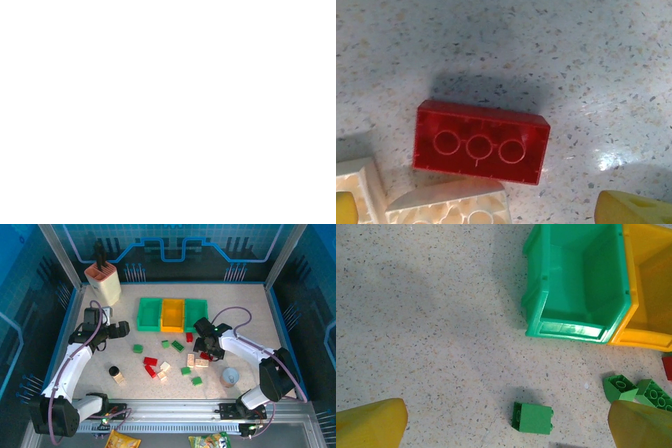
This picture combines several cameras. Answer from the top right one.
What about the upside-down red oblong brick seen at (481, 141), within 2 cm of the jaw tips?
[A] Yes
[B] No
[B] No
